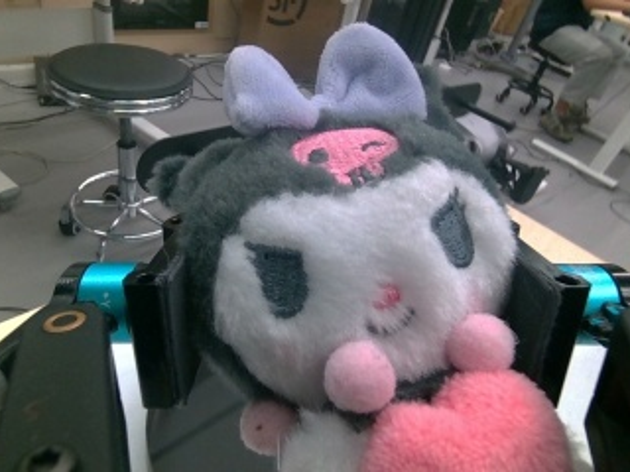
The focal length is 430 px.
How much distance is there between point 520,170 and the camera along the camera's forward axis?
1.846 metres

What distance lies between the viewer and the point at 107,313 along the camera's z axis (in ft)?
0.268

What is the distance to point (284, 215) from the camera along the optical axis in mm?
77

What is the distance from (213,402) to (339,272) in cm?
23.9

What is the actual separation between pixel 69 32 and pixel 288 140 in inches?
69.19

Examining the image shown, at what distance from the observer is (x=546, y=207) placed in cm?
208.2

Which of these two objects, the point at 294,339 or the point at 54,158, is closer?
the point at 294,339

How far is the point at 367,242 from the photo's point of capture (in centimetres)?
7.5

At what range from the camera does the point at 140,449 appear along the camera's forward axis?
249 mm

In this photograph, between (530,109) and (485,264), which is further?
(530,109)

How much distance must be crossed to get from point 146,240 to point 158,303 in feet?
4.023

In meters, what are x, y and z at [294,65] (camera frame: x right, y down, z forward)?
(-0.124, -1.002, 2.508)

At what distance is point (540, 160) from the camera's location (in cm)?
252.9

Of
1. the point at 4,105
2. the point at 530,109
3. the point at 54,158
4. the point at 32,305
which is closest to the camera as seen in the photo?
the point at 32,305

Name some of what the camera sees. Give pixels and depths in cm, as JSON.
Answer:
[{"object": "small plush toy", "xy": [353, 286], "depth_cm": 7.5}]

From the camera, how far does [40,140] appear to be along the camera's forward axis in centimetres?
152.6

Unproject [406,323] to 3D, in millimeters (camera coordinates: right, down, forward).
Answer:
(16, 16, 76)

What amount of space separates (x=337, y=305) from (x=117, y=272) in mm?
45
